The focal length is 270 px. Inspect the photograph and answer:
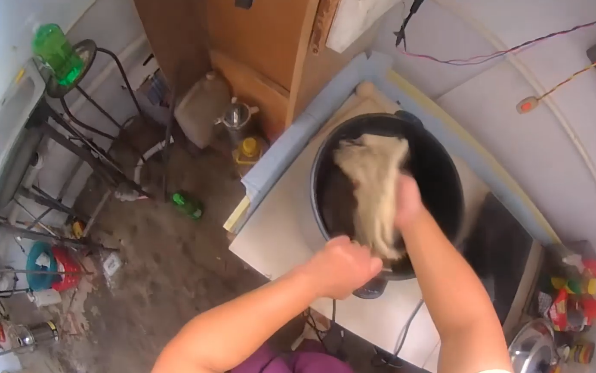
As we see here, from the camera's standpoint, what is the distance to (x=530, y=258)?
24.19 inches

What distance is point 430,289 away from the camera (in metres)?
0.312

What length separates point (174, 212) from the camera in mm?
1173

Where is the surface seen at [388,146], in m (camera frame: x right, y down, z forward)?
(0.137, -0.063, 0.387)

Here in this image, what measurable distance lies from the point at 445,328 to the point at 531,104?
0.490 metres

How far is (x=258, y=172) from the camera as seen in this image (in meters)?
0.532

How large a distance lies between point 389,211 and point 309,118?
0.962ft

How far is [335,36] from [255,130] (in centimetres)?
74.1

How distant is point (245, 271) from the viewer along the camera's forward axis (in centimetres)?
114.4

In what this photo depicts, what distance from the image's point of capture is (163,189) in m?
1.147

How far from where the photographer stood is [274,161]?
54.2 cm

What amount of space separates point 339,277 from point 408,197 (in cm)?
16.2

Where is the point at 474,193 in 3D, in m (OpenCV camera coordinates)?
(0.480, 0.012, 0.610)

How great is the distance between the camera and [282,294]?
1.089ft

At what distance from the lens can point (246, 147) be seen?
0.903 metres

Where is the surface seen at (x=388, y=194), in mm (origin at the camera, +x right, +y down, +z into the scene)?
(132, 10, 371)
